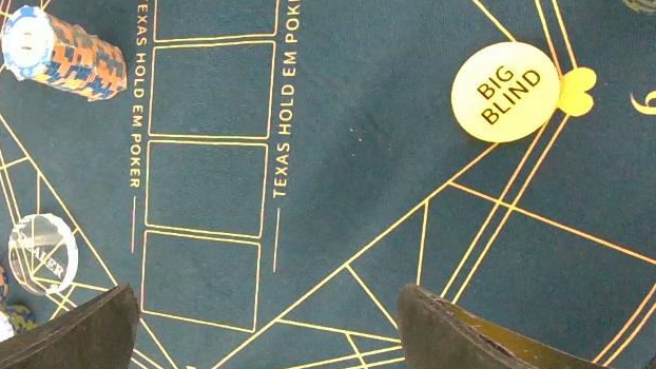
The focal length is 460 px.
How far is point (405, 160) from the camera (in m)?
0.259
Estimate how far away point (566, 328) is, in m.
0.238
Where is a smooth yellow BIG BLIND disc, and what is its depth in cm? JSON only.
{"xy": [507, 84], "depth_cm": 23.4}
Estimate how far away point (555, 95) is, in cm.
22.7
